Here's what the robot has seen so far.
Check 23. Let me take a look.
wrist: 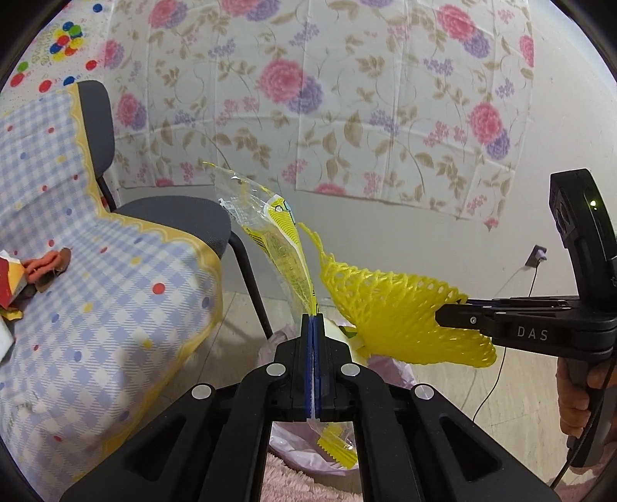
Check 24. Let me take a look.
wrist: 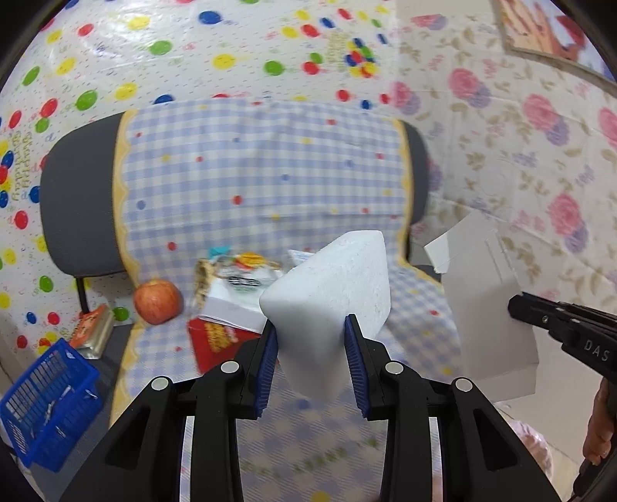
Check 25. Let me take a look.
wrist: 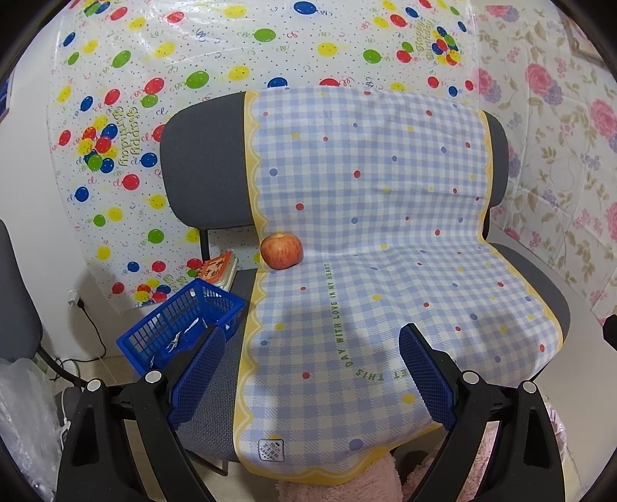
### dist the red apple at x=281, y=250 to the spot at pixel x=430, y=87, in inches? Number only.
25.4

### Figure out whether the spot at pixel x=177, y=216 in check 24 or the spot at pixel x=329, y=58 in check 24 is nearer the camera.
spot at pixel x=177, y=216 in check 24

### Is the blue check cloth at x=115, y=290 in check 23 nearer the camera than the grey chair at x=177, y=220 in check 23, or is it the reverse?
blue check cloth

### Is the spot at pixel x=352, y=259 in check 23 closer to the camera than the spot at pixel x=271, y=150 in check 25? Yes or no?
No.

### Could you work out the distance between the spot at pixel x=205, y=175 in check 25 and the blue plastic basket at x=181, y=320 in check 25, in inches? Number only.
10.6

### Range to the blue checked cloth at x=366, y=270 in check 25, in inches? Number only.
16.9

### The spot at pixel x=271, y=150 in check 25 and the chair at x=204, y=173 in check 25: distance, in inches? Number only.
5.4

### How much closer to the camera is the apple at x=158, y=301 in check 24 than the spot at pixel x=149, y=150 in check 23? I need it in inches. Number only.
8.9

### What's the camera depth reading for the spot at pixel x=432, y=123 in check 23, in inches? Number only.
16.7

